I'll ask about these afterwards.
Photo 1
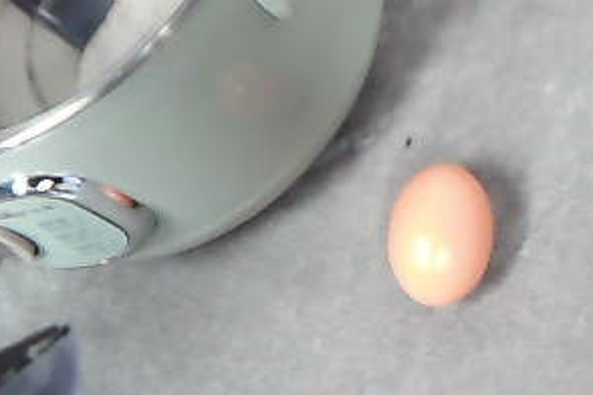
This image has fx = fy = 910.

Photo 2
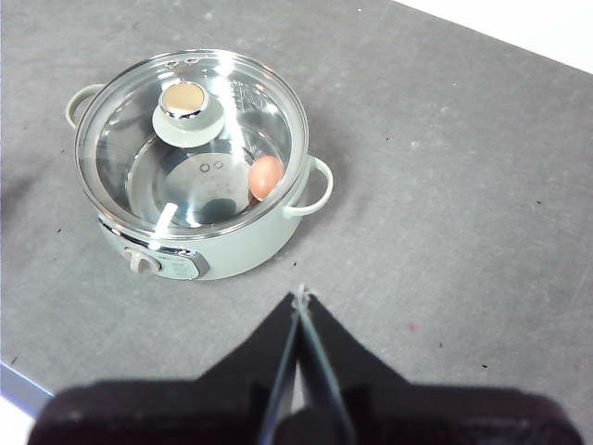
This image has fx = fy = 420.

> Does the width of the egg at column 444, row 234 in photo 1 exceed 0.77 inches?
yep
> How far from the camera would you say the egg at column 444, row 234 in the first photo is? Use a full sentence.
Seen from the camera, the egg at column 444, row 234 in the first photo lies at a depth of 14.0 inches.
